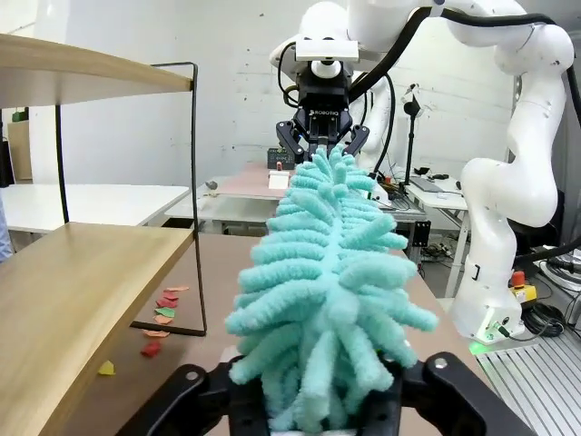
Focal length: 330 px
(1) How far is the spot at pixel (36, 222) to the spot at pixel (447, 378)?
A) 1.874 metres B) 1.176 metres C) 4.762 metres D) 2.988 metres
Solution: B)
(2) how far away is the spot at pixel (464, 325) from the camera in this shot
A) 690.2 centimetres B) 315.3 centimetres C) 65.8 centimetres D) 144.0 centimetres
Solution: C)
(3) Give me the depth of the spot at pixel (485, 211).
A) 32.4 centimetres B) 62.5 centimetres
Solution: B)
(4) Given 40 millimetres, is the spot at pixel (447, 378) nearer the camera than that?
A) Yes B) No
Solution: B)
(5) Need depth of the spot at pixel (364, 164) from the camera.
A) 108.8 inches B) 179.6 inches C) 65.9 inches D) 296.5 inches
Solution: C)
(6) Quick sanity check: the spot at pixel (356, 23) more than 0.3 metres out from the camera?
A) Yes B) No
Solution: A)
